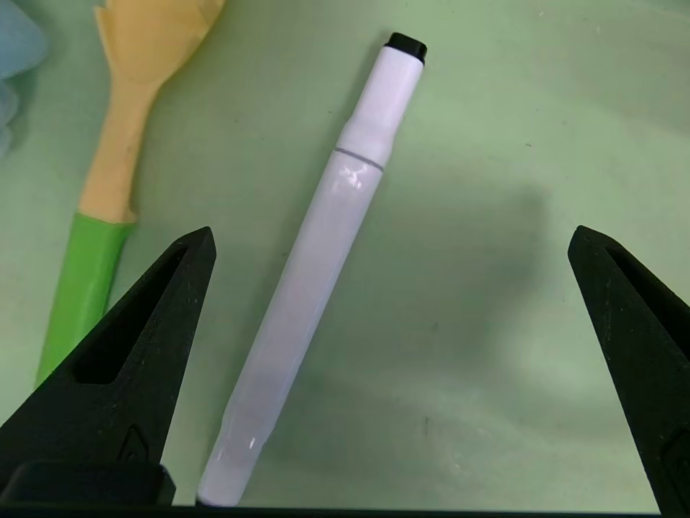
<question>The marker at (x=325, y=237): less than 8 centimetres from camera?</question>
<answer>No</answer>
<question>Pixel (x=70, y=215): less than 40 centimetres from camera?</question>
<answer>Yes</answer>
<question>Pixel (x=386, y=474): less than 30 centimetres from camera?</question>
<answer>Yes</answer>
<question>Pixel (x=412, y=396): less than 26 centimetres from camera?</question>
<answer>Yes</answer>
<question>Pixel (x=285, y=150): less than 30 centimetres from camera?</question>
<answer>Yes</answer>
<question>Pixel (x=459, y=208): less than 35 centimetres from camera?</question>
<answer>Yes</answer>
